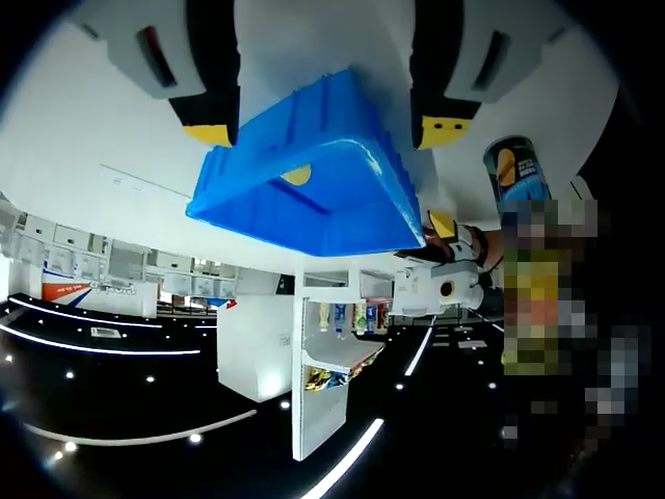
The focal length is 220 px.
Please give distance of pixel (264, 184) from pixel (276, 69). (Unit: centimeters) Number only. 15.1
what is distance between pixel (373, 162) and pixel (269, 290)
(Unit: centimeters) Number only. 220.7
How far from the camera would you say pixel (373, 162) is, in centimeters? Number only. 10.0
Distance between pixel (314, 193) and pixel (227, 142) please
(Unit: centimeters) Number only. 20.4
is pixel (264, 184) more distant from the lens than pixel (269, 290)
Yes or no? No.
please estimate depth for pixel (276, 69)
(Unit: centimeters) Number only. 10.7
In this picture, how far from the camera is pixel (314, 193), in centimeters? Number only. 29.0
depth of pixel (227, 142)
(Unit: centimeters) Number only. 9.1
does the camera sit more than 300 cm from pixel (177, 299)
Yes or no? Yes.
